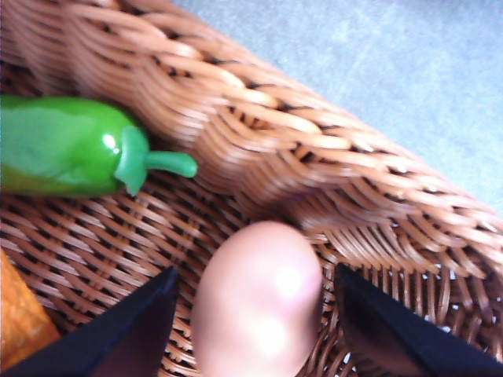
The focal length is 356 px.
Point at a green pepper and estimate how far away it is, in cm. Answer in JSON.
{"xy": [71, 150], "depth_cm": 10.2}
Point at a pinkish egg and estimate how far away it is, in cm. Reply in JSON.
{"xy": [258, 310], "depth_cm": 11.1}
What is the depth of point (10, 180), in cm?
10.7
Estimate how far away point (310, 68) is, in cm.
15.4
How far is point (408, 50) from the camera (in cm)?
15.8
